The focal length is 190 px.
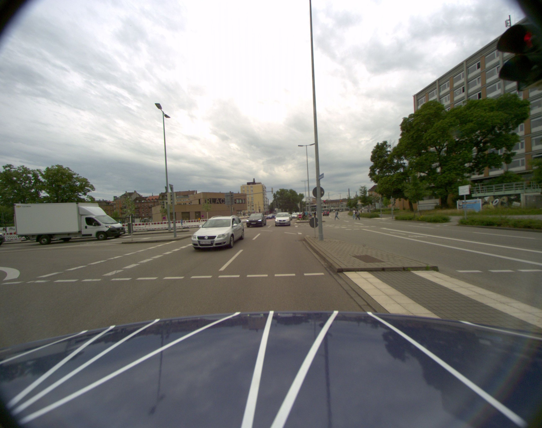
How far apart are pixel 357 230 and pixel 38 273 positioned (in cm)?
1843

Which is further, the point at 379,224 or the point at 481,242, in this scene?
the point at 379,224

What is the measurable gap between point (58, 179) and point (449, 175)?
96566mm

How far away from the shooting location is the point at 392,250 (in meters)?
8.25

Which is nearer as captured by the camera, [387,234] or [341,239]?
[341,239]

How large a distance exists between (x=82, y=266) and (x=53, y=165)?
82.7 metres

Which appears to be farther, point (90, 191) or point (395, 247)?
point (90, 191)

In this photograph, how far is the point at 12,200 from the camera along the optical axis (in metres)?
53.6

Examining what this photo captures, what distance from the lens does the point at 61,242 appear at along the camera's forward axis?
17.2m

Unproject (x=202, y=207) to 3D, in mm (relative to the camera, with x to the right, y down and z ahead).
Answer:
(-14408, -1719, 39489)

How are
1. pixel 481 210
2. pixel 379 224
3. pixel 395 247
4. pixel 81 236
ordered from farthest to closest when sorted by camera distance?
pixel 481 210 → pixel 379 224 → pixel 81 236 → pixel 395 247

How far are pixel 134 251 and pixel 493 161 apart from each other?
4602cm

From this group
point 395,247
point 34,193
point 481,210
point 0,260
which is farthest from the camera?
point 34,193

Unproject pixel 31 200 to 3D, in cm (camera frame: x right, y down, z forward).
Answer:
(-7209, -466, 5713)

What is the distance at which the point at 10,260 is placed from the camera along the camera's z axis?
10176 mm

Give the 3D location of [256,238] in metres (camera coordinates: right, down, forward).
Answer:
(-1.03, 1.49, 12.74)

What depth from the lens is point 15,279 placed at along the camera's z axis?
607cm

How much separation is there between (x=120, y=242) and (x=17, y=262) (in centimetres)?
544

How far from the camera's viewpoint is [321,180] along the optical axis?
9.06 metres

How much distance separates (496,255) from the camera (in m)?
6.96

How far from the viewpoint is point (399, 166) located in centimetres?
3778

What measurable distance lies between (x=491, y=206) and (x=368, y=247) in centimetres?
2756

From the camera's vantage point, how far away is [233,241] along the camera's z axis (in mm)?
9217
